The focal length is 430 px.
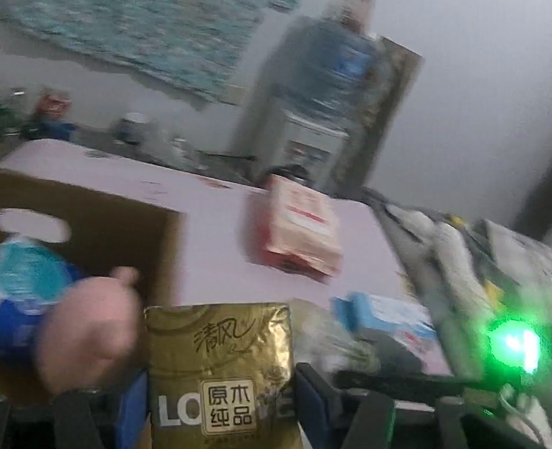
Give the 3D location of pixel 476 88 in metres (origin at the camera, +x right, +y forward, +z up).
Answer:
(0.954, 1.834, 0.653)

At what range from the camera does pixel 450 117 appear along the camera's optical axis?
74.39 inches

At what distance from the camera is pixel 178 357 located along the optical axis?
0.129 m

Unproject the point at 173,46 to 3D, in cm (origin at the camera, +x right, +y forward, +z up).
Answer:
(-37.7, 154.9, 69.5)

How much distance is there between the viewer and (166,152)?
5.262 feet

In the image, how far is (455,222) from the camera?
79.9cm

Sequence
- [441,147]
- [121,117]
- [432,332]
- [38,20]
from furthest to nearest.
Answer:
[441,147], [121,117], [38,20], [432,332]

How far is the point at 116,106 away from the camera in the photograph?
5.406 ft

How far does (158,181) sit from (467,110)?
1730 millimetres

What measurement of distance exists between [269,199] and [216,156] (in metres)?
1.264

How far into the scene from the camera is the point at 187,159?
1.653 metres

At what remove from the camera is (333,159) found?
67.59 inches

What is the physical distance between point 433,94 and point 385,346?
5.440ft

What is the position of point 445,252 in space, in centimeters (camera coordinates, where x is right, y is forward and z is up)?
(27.6, 66.5, -4.0)

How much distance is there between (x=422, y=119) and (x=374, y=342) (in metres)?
1.635

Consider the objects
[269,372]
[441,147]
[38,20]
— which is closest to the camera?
[269,372]

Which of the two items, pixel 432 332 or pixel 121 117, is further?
pixel 121 117

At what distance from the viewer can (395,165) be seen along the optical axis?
198.0cm

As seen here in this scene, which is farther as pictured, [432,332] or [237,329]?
[432,332]

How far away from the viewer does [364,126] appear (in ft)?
5.723

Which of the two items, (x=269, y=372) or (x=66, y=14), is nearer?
(x=269, y=372)

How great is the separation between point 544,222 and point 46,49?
2588 mm

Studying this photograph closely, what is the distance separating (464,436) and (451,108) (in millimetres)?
2038
